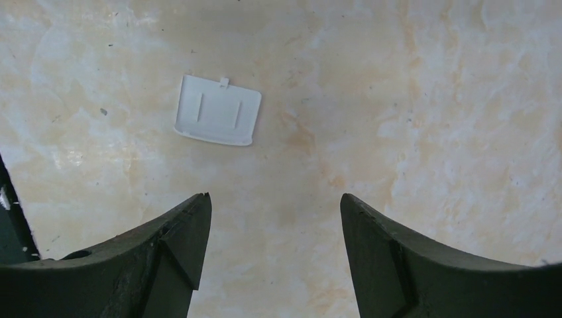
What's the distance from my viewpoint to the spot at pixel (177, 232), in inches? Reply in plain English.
The camera sees the spot at pixel (177, 232) at a depth of 3.9 in.
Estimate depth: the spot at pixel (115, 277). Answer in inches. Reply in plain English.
In camera coordinates, the spot at pixel (115, 277) has a depth of 2.5 in.
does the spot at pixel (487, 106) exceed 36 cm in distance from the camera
No
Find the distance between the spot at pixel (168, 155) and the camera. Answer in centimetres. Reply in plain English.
The spot at pixel (168, 155) sits 18.2 cm from the camera.
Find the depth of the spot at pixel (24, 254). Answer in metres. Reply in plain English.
From the viewpoint of this photo, the spot at pixel (24, 254) is 0.181 m away.
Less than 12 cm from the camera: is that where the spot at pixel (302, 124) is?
No
